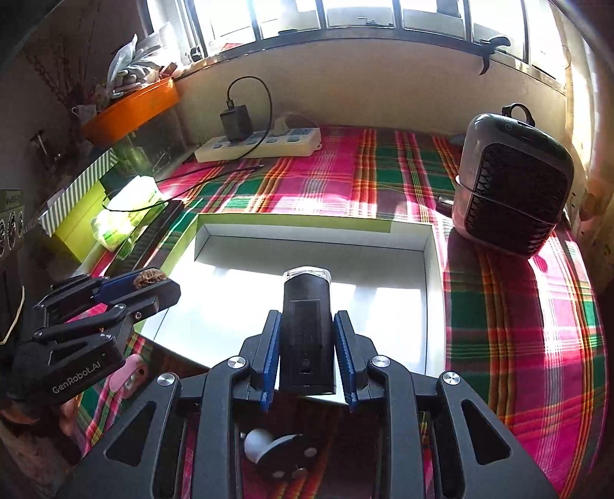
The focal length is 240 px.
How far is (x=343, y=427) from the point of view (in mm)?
128

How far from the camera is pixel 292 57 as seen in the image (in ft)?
1.116

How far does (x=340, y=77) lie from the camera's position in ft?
1.166

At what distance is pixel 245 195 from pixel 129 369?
10.23 inches

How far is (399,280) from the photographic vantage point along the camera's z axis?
0.192 m

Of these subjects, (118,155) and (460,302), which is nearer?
(460,302)

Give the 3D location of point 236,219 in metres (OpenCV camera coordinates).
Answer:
(-0.072, -0.040, 0.239)

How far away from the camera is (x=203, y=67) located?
1.255 feet

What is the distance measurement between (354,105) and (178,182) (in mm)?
379

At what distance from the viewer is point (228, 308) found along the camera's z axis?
7.95 inches

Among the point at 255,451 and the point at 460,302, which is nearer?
the point at 255,451

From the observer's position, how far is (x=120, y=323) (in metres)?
0.097

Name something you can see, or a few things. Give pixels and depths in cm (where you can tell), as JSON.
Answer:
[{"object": "small heater", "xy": [512, 196]}, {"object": "black disc", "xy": [286, 457], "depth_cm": 10.2}, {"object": "walnut", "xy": [149, 277], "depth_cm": 14.0}]

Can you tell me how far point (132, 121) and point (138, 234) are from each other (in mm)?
253

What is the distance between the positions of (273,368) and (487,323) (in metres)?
0.181

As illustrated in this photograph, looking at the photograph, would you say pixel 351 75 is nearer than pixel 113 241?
No

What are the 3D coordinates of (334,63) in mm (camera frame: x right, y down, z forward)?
(55, -369, 334)

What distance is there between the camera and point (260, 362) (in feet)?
0.260
